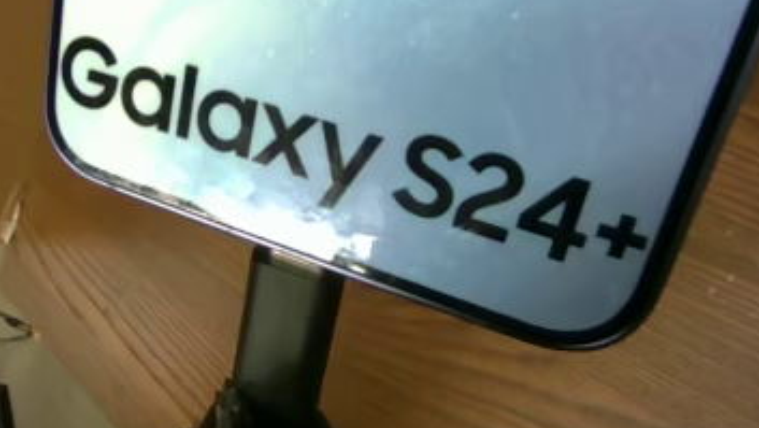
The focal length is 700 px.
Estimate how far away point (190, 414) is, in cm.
59.2
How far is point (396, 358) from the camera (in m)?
0.47
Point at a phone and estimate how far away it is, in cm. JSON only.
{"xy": [413, 5], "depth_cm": 6.8}
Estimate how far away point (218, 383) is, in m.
0.57
